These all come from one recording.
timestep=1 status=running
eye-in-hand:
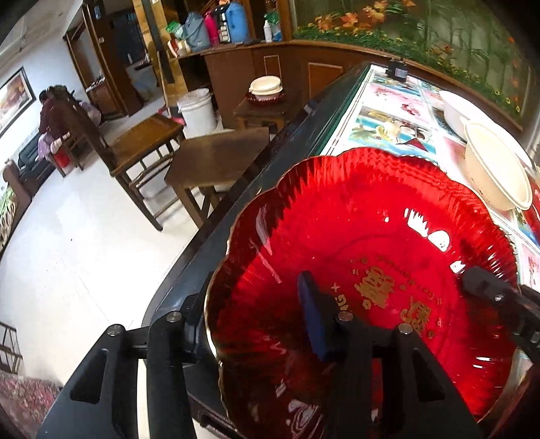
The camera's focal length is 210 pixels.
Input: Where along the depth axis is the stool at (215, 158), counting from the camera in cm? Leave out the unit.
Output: 67.0
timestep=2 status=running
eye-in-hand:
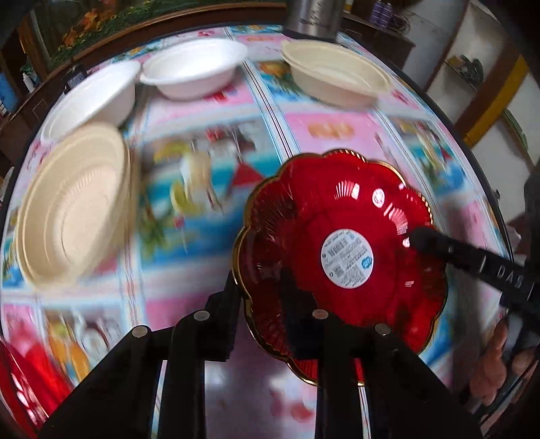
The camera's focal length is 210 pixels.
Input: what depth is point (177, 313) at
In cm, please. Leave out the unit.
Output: 12.0
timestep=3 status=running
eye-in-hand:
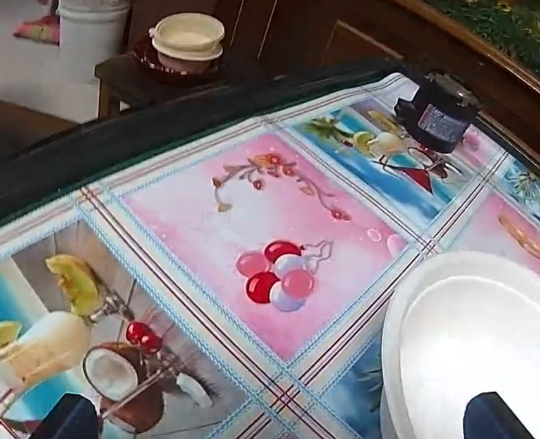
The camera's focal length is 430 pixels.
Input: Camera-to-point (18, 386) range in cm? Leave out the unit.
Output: 14.0
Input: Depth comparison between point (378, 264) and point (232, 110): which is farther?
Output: point (232, 110)
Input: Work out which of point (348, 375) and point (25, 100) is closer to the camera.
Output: point (348, 375)
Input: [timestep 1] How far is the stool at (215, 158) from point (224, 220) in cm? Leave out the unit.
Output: 56.3
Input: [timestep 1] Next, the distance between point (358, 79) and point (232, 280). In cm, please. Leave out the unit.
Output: 48.9
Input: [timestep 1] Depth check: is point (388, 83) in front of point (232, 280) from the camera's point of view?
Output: no
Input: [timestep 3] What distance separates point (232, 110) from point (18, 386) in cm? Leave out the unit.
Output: 23.2
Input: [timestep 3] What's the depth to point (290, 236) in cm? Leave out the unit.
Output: 23.8
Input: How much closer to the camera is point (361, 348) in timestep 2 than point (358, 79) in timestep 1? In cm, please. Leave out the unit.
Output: 30.3
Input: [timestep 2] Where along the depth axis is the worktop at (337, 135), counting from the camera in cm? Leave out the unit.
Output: 18.5
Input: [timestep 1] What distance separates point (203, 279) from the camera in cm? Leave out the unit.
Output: 13.4
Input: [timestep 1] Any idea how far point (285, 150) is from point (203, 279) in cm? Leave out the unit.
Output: 15.2
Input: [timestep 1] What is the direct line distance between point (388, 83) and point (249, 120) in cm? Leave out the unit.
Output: 67.1
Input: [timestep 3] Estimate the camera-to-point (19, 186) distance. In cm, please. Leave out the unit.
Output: 20.8
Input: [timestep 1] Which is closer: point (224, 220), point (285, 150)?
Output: point (224, 220)
